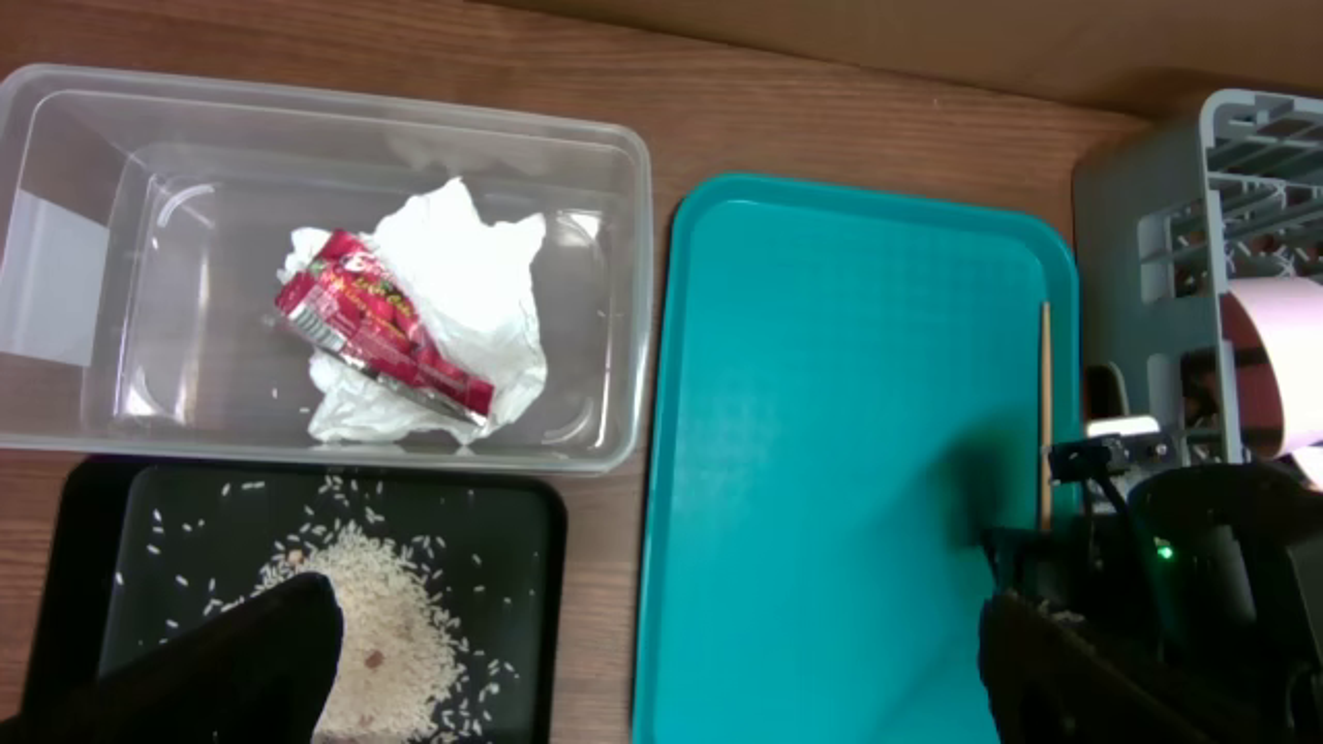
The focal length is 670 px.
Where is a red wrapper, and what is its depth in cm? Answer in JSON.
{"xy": [342, 302], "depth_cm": 37.8}
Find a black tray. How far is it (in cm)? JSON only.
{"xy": [499, 515], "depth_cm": 42.3}
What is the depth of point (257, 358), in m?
0.413
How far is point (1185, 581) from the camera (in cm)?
27.0
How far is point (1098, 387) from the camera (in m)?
0.489
